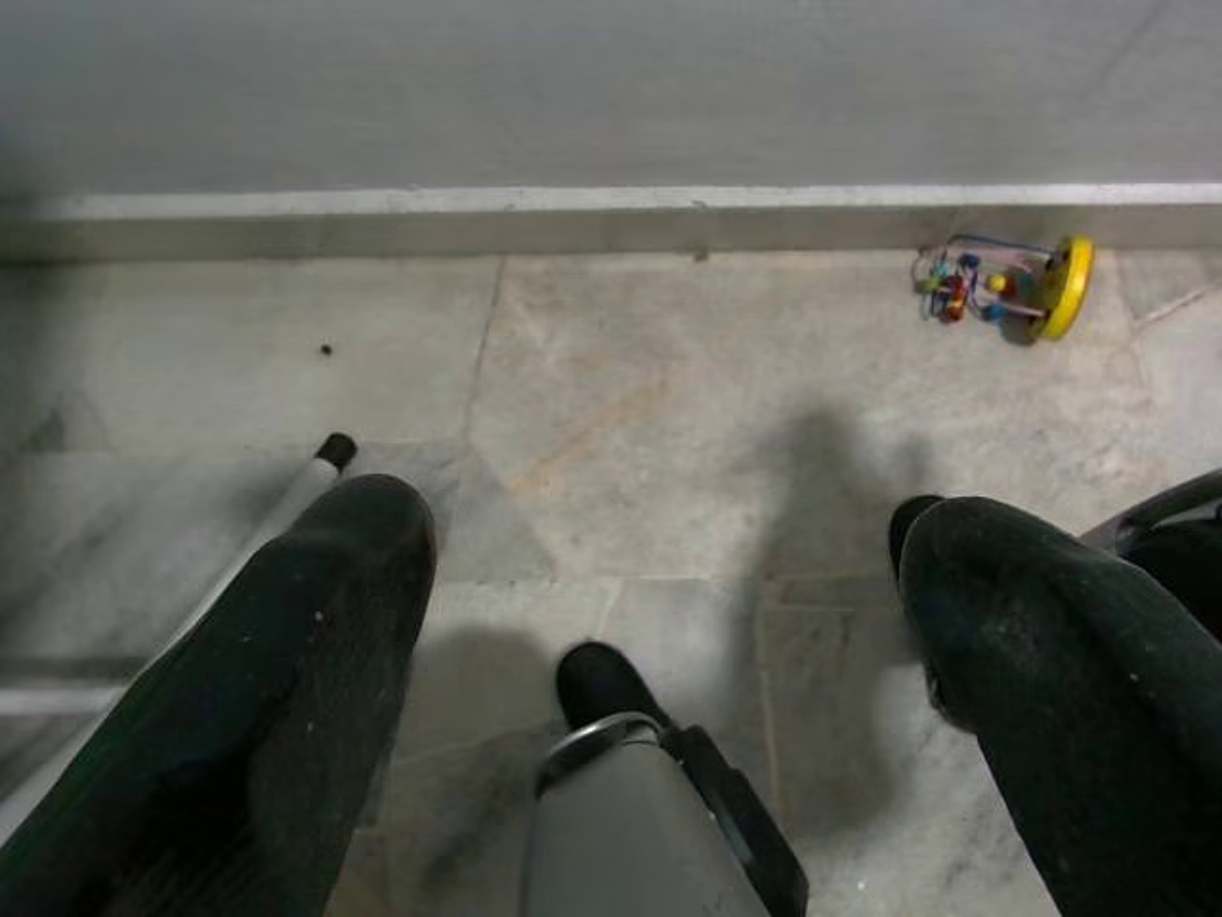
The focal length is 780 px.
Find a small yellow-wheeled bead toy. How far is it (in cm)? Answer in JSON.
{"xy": [990, 277], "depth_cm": 68.4}
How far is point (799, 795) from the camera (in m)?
0.63
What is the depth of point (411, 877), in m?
0.61
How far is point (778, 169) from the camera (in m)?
0.58
